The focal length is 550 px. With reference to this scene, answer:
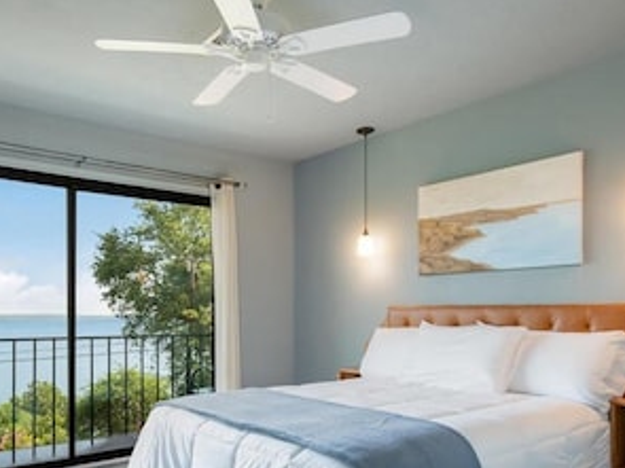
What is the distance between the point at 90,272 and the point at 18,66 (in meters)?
1.65

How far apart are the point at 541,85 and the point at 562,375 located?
1833 mm

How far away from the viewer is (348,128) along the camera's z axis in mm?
4488

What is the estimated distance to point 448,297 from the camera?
4.04 metres

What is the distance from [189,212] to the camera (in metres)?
4.93

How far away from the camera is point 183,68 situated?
3.26 meters

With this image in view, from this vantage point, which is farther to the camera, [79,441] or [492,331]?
[79,441]

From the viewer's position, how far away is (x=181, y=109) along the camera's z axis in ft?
12.8

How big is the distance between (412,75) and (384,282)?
5.40ft

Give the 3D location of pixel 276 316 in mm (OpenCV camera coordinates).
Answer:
(-356, 806, 5069)

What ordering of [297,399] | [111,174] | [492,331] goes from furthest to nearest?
1. [111,174]
2. [492,331]
3. [297,399]

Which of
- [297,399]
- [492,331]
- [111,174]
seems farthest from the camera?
[111,174]

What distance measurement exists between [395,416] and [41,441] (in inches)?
136

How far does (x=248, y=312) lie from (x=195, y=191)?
116 cm

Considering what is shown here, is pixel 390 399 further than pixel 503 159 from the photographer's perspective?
No

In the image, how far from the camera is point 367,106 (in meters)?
4.04

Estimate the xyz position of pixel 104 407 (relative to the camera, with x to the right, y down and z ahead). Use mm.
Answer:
(-1882, 1578, 4608)

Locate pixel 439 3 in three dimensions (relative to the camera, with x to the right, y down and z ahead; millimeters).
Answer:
(567, -1032, 2766)

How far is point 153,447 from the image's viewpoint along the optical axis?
2.53 metres

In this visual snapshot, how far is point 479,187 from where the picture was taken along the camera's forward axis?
3893 millimetres

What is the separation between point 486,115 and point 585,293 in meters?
1.38

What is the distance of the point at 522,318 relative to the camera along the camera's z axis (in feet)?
11.6

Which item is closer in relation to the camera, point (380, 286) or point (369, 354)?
point (369, 354)
